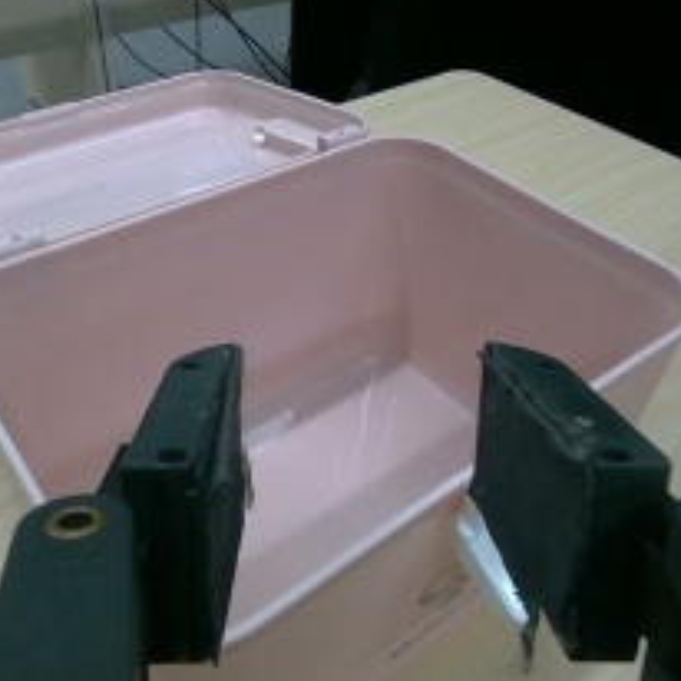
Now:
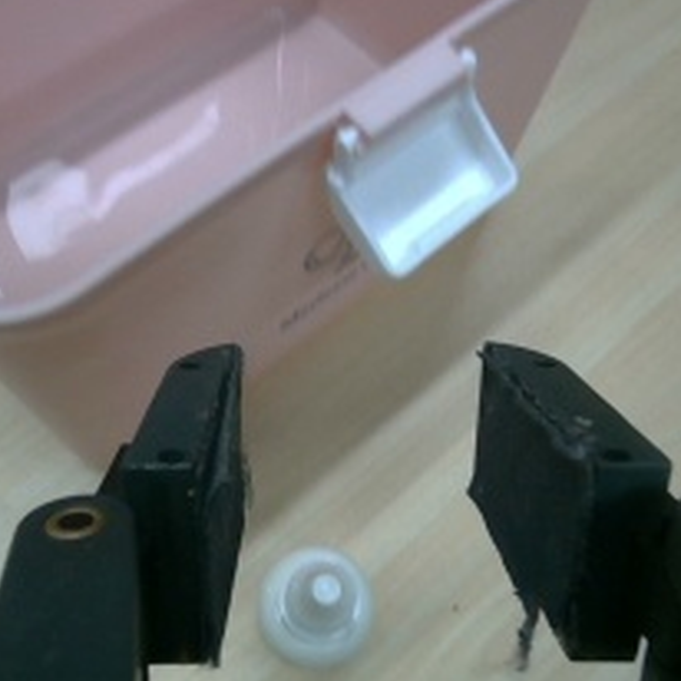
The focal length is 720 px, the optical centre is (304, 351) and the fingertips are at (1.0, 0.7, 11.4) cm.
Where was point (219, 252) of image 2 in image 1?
[359, 590]
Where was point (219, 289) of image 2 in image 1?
[350, 621]
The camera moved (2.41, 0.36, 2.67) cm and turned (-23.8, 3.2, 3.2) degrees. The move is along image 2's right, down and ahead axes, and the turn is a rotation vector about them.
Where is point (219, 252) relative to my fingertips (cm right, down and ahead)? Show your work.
Same point in image 1: (359, 590)
Lens distortion: small
Corrected for the turn = (359, 590) rotated by (23.8, -3.2, -3.2) degrees = (321, 280)
Parallax in x = 321 − 219 = 102 px
Pixels from centre = 321 − 304 = 17 px
Depth = (focal length × move right − pixels from centre × move ahead) ÷ parallax = (720 × 2.41 − 17 × 2.67) ÷ 102 = (1735.2 − 45.39) ÷ 102 = 1689.81 ÷ 102 = 16.6 cm
Right of the camera = (x − centre x) × depth ÷ focal length = (219 − 304) × 16.6 ÷ 720 = -2.0 cm
Down from the camera = (y − centre y) × depth ÷ focal length = (252 − 351) × 16.6 ÷ 720 = -2.3 cm
Offset = (right, down, depth) − fingertips = (-2.0, -2.3, 16.6) − (1.0, 0.7, 11.4) = (-3.0, -3.0, 5.2) cm
Would the fingertips close on that exact spot? no
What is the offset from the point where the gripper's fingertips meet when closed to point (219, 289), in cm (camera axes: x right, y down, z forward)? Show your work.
Same point in image 1: (350, 621)
Lens distortion: small
Corrected for the turn = (350, 621) rotated by (23.8, -3.2, -3.2) degrees = (314, 308)
Parallax in x = 314 − 219 = 95 px
Pixels from centre = 314 − 304 = 10 px
Depth = (focal length × move right − pixels from centre × move ahead) ÷ parallax = (720 × 2.41 − 10 × 2.67) ÷ 95 = (1735.2 − 26.7) ÷ 95 = 1708.5 ÷ 95 = 18.0 cm
Right of the camera = (x − centre x) × depth ÷ focal length = (219 − 304) × 18.0 ÷ 720 = -2.1 cm
Down from the camera = (y − centre y) × depth ÷ focal length = (289 − 351) × 18.0 ÷ 720 = -1.6 cm
Offset = (right, down, depth) − fingertips = (-2.1, -1.6, 18.0) − (1.0, 0.7, 11.4) = (-3.1, -2.3, 6.6) cm
Would the fingertips close on that exact spot? no
